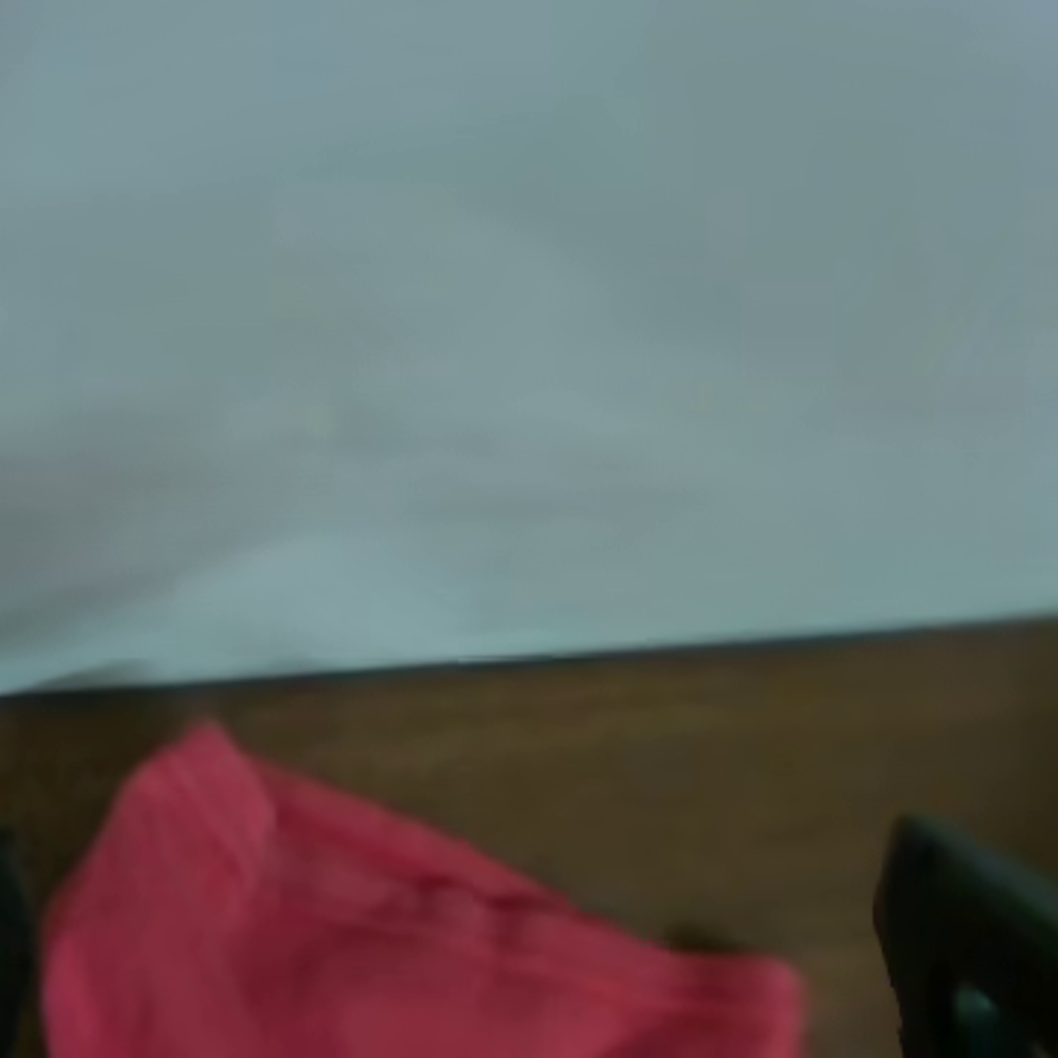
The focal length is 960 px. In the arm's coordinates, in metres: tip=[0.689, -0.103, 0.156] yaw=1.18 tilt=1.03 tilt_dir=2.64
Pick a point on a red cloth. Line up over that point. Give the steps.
Red cloth: pixel (277, 927)
Where the gripper would land: (333, 1014)
Error right in the picture ≈ -0.014 m
Error up in the picture ≈ 0.019 m
Picture right, in the arm's axes = (cos(yaw), sin(yaw)) = (cos(1.18), sin(1.18)) = (0.381, 0.925)
Picture up, in the arm's axes = (-sin(yaw), cos(yaw)) = (-0.925, 0.381)
Move = error right × picture right + error up × picture up = -0.014 × (0.381, 0.925) + 0.019 × (-0.925, 0.381) = (-0.023, -0.006) m
New position = tip + move = (0.689, -0.103) + (-0.023, -0.006) = (0.666, -0.109) m
Distance to move = √((-0.023)² + (-0.006)²) = 0.024 m
Lined up before the move (within 0.02 m)? 0.024 ≥ 0.02, so no
